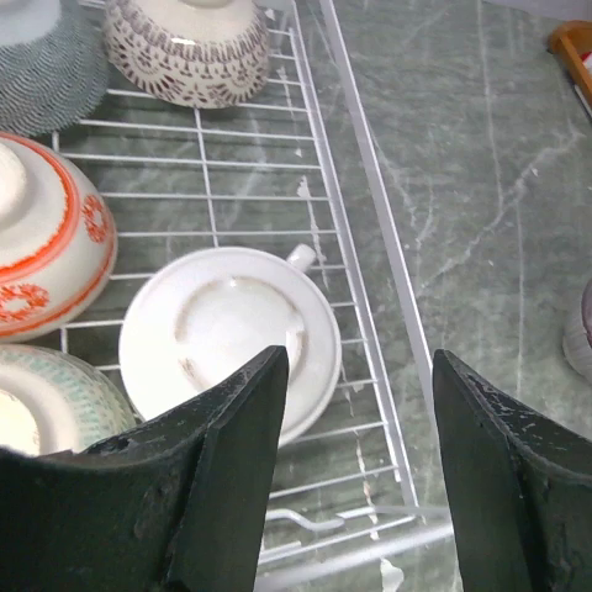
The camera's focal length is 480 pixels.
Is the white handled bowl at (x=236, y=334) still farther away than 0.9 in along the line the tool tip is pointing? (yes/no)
Yes.
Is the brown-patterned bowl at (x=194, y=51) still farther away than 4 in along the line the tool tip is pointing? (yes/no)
Yes.
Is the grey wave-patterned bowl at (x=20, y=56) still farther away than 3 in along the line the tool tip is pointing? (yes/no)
Yes.
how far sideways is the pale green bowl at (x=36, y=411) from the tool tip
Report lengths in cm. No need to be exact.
Roughly 13 cm to the left.
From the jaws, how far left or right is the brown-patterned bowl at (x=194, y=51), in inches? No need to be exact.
It's 4 in to the left.
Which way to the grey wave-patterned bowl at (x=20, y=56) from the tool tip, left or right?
Left!
